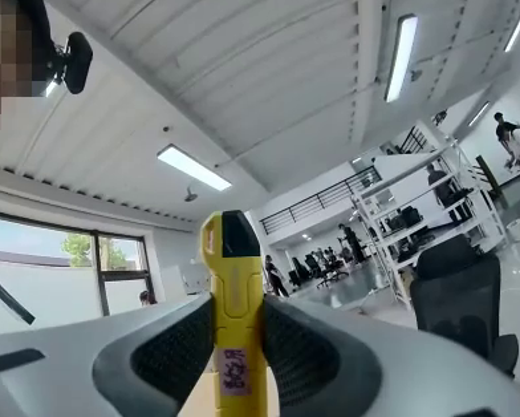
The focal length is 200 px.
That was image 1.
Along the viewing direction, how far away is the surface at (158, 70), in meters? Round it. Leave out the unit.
1.2
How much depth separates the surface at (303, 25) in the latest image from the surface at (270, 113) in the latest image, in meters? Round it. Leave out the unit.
0.8
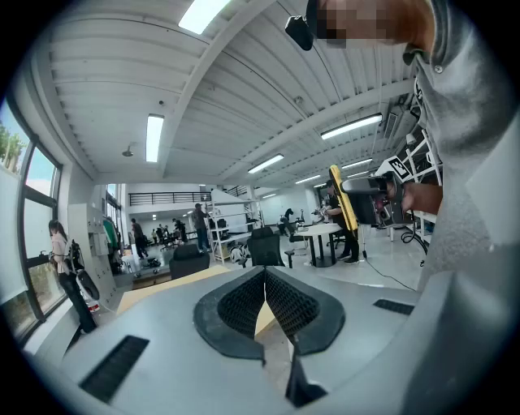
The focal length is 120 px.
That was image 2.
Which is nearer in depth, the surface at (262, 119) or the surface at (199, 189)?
surface at (262, 119)
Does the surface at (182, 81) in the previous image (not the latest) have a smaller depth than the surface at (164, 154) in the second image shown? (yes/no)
Yes.
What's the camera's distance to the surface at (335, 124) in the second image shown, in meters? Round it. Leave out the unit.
2.1
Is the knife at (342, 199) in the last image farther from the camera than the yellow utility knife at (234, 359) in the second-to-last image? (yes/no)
Yes.
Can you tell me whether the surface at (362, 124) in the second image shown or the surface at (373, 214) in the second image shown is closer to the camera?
surface at (373, 214) in the second image shown
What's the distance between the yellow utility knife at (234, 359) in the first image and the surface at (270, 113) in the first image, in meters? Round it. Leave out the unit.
2.3
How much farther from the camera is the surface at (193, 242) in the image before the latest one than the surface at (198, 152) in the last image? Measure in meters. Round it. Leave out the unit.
1.7
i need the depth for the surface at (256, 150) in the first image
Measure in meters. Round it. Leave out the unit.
2.7
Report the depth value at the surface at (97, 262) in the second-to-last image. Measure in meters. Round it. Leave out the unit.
2.2
